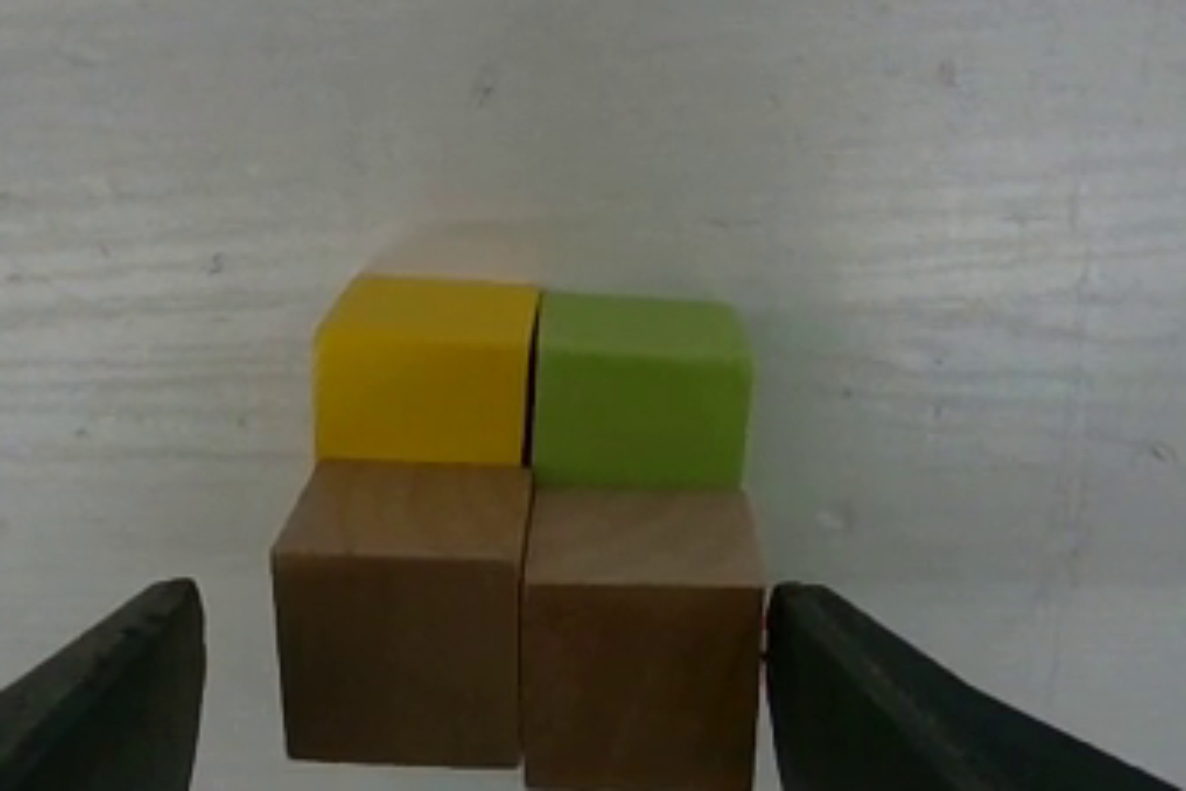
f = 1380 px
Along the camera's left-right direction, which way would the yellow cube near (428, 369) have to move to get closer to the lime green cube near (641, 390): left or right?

right

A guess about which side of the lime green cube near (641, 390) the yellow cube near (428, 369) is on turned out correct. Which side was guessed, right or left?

left

